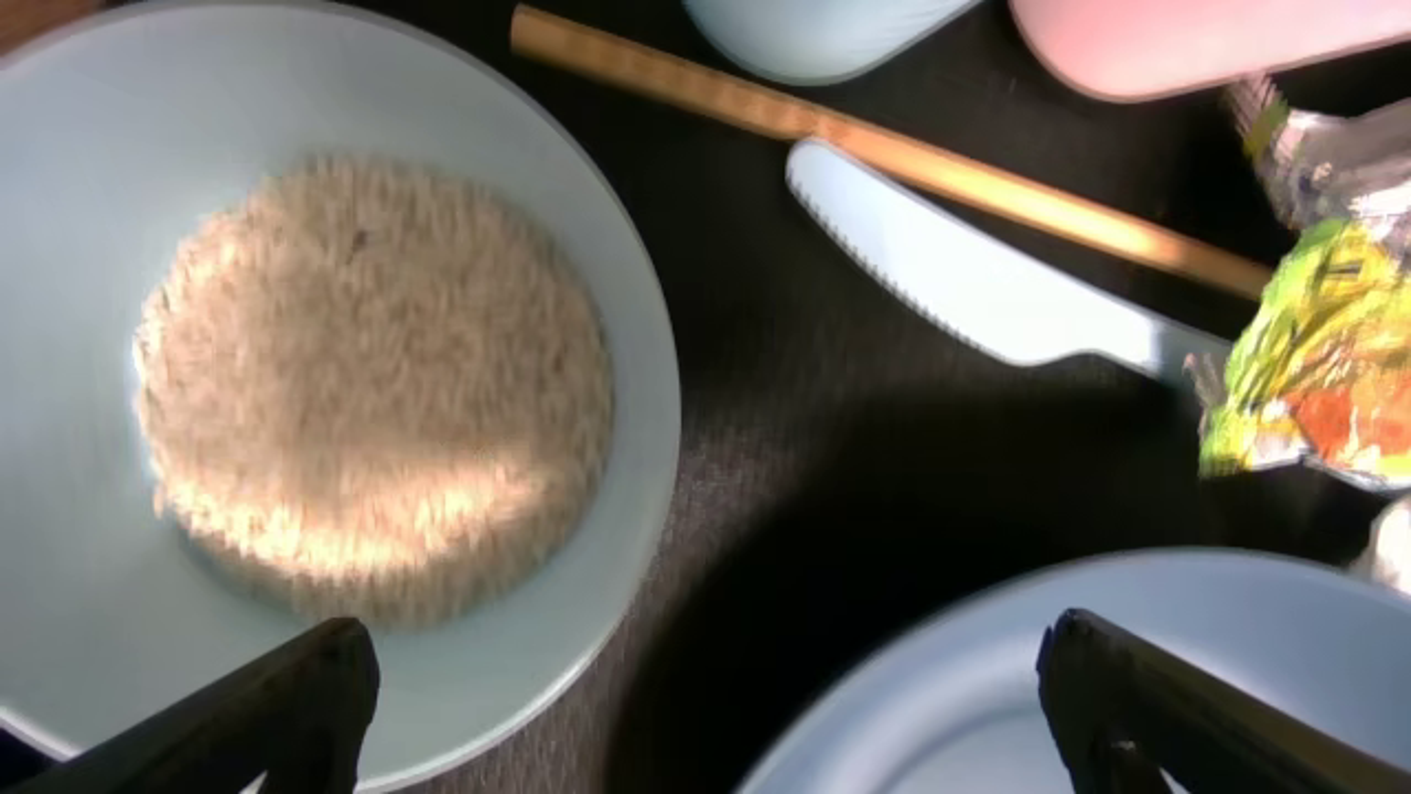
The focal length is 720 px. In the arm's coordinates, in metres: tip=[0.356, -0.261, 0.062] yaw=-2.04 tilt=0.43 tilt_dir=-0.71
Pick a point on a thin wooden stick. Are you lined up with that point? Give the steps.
Thin wooden stick: pixel (552, 40)
Going straight down, the gripper lands at: (675, 537)
Gap right in the image ≈ -0.027 m
Gap up in the image ≈ 0.103 m
Image right, in the arm's axes = (cos(yaw), sin(yaw)) = (cos(-2.04), sin(-2.04)) = (-0.452, -0.892)
Image up, in the arm's axes = (-sin(yaw), cos(yaw)) = (0.892, -0.452)
Move = gap right * image right + gap up * image up = -0.027 * (-0.452, -0.892) + 0.103 * (0.892, -0.452) = (0.104, -0.022) m
Target = tip + move = (0.356, -0.261) + (0.104, -0.022) = (0.460, -0.283) m
Length of the move = sqrt(0.104^2 + (-0.022)^2) = 0.106 m
Lined up (within 0.02 m)? 0.106 >= 0.02, so no
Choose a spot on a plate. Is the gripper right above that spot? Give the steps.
Plate: pixel (168, 100)
Going straight down, the gripper lands at: (675, 537)
Gap right in the image ≈ -0.083 m
Gap up in the image ≈ 0.079 m
Image right, in the arm's axes = (cos(yaw), sin(yaw)) = (cos(-2.04), sin(-2.04)) = (-0.452, -0.892)
Image up, in the arm's axes = (-sin(yaw), cos(yaw)) = (0.892, -0.452)
Move = gap right * image right + gap up * image up = -0.083 * (-0.452, -0.892) + 0.079 * (0.892, -0.452) = (0.108, 0.038) m
Target = tip + move = (0.356, -0.261) + (0.108, 0.038) = (0.464, -0.223) m
Length of the move = sqrt(0.108^2 + 0.038^2) = 0.114 m
Lined up (within 0.02 m)? 0.114 >= 0.02, so no
